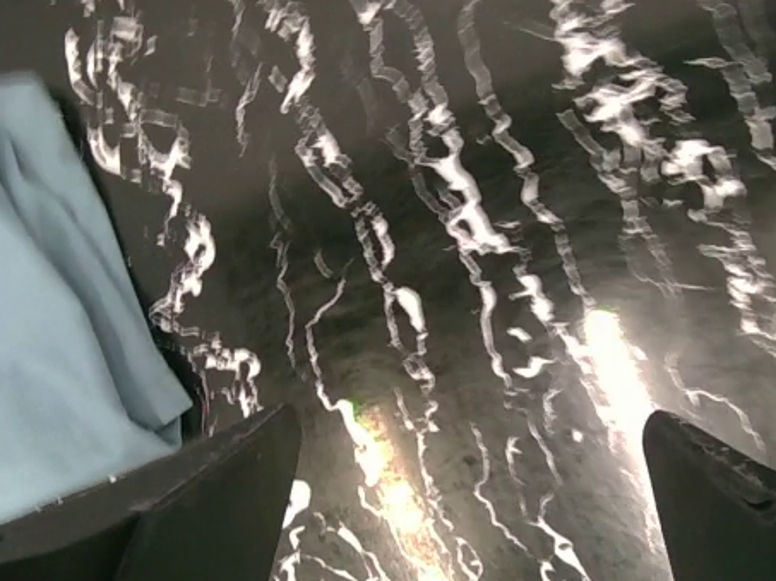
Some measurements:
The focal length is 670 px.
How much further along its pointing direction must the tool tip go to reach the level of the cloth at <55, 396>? ~119 millimetres
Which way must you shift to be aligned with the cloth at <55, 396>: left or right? Left
